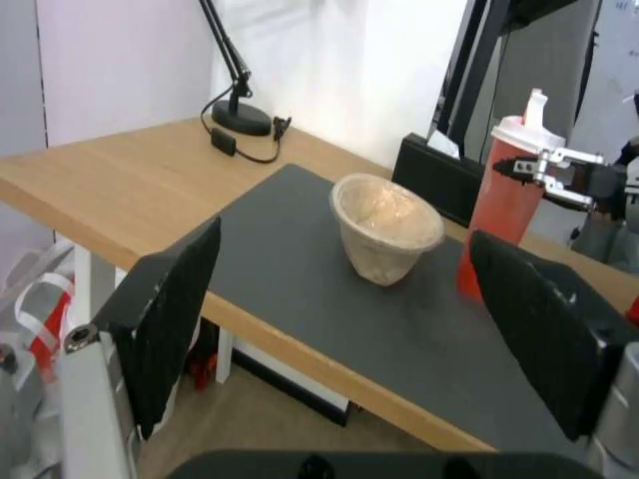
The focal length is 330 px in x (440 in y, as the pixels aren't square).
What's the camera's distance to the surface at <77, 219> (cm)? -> Approximately 38.0 cm.
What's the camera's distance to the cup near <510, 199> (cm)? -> Approximately 41.4 cm.
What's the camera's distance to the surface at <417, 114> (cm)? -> Approximately 85.1 cm.
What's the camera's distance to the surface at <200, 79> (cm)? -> Approximately 103.0 cm.
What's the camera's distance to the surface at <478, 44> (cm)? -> Approximately 69.8 cm.
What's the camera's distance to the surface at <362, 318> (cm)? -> Approximately 37.5 cm.
